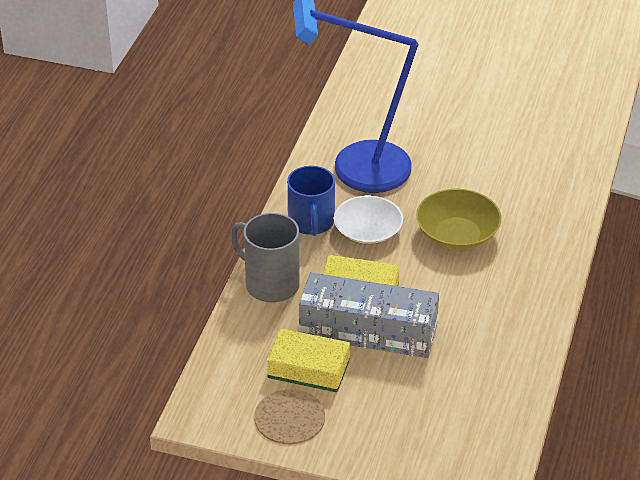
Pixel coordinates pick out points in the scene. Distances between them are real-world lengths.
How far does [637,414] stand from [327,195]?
125.8cm

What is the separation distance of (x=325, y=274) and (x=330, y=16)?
39.3 cm

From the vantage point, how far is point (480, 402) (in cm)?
234.8

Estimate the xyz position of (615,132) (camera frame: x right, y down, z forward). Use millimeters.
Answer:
(500, -182, 2802)

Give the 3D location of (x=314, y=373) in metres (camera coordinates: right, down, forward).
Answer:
(-0.008, 0.189, 2.347)

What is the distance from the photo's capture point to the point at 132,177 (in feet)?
13.53

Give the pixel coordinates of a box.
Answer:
(369, 314)

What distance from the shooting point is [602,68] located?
293.6 cm

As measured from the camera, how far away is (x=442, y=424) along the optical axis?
231.7cm

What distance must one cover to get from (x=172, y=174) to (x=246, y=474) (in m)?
0.99

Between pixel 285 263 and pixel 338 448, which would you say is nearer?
pixel 338 448

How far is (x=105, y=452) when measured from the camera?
346.2cm

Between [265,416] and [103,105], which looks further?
[103,105]

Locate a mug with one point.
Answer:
(311, 199)

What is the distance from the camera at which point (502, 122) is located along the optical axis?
9.259 feet

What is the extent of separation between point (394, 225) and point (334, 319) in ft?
0.88

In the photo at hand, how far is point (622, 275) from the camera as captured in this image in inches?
151.95

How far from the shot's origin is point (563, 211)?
2652mm

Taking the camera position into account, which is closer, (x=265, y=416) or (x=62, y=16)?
(x=265, y=416)
